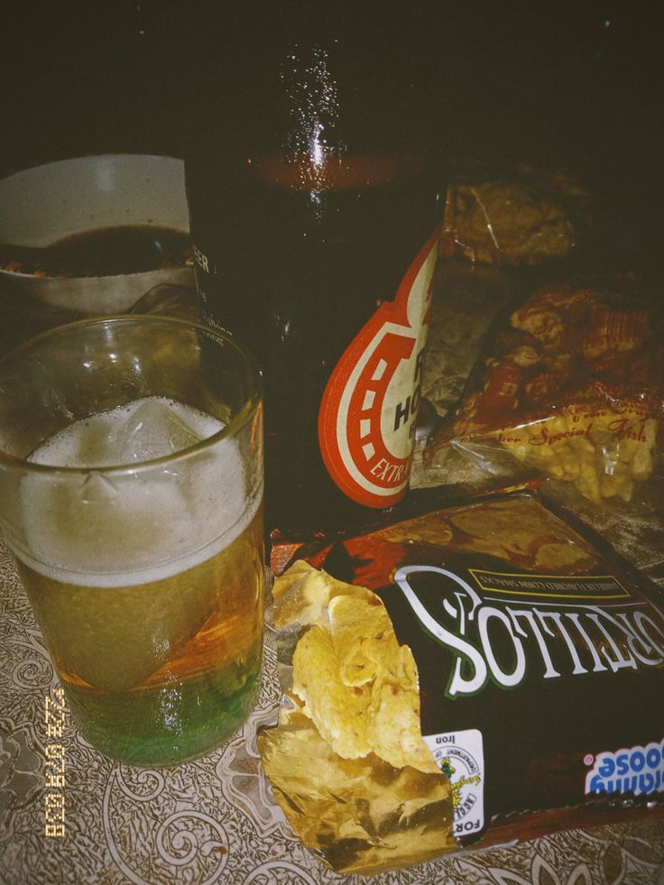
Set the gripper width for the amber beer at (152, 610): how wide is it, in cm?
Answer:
Approximately 6.0cm.
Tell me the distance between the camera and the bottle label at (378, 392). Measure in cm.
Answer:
The camera is 28.6cm from the bottle label at (378, 392).
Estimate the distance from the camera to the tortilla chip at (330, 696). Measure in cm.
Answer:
24.0cm.
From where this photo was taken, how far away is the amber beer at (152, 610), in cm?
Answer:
Estimated at 22.4cm.
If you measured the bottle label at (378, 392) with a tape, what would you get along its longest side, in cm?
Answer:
close to 9.1cm
